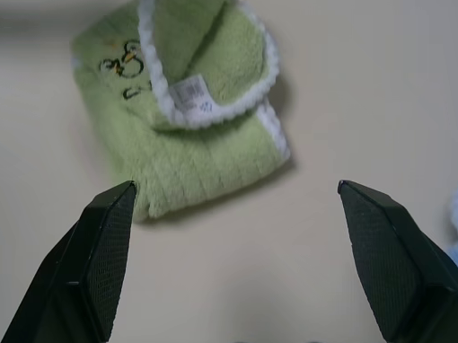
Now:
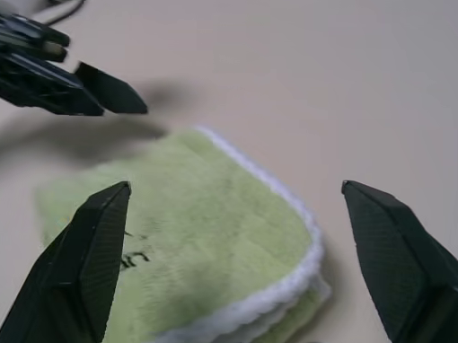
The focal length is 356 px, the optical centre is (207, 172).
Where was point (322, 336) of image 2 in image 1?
[285, 220]
